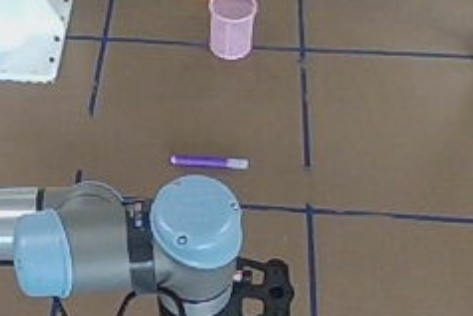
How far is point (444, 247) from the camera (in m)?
1.20
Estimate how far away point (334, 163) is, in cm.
130.3
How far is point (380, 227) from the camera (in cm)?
122.5
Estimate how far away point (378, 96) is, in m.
1.40
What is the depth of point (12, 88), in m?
1.40
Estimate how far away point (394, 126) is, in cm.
135.1
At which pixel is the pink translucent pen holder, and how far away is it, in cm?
(231, 20), 139.5 cm
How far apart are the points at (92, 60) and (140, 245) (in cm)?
91.4
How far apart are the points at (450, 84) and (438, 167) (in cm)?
21.6
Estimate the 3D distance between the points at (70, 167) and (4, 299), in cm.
27.8
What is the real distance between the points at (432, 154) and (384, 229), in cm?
19.8
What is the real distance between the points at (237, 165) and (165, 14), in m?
0.43
